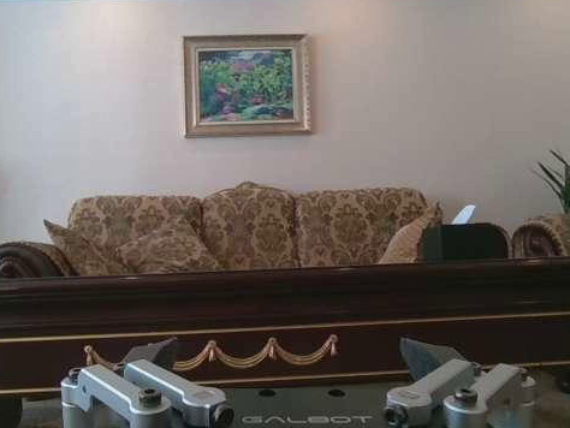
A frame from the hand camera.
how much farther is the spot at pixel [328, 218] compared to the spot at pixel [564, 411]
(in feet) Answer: About 3.7 ft
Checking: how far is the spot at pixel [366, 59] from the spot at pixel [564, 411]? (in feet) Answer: About 7.6 ft
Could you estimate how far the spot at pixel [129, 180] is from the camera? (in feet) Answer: About 9.5 ft
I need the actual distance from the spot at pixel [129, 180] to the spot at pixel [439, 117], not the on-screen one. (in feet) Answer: About 6.6 ft
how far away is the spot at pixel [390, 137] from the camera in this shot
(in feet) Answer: About 10.0 ft
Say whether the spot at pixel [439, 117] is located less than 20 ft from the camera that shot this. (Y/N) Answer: Y
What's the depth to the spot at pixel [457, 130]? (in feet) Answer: About 10.1 ft
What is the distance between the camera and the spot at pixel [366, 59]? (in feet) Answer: About 10.2 ft
